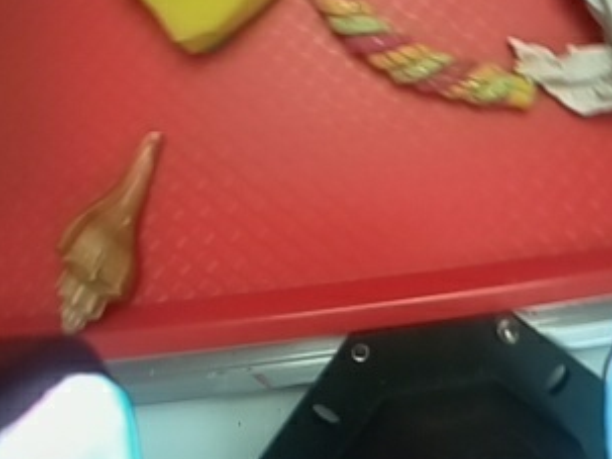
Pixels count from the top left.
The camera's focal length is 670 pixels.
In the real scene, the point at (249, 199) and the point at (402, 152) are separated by 6.8 centimetres, point to point.
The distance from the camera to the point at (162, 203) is 29.0 centimetres.
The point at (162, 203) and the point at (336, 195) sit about 7.4 centimetres from each other.
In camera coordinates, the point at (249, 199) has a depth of 28.7 centimetres.
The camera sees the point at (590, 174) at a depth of 27.3 centimetres.
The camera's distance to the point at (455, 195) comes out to 27.9 centimetres.
